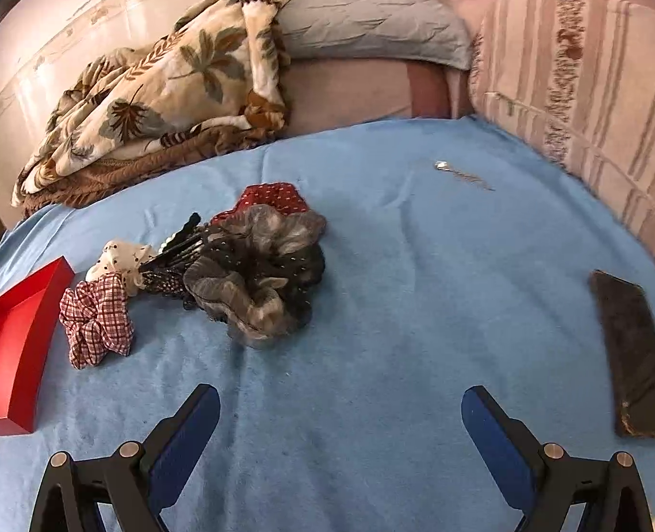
How much distance separates the camera from the surface at (217, 482)?
12.7 centimeters
the depth at the surface at (226, 366)?
18.8 centimeters
If I'm looking through this camera, how far away is the surface at (426, 120)?
52.8 centimeters
I'd like the distance from the camera to the surface at (360, 306).
21.1 centimeters
The surface at (414, 373) or the surface at (350, 274), which one's closer?
the surface at (414, 373)
depth of the surface at (515, 315)
18.5 centimeters
